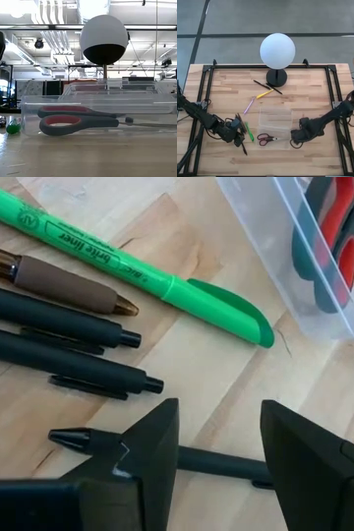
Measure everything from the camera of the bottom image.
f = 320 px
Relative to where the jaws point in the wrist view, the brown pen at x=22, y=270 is 0.047 m up.
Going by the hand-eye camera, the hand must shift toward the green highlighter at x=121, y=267 up.
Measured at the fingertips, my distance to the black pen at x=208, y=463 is 0.049 m.
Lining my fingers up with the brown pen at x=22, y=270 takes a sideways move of 0.066 m left.
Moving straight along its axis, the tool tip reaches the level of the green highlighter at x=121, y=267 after 0.033 m.
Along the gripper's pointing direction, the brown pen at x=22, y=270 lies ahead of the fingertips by 0.011 m.
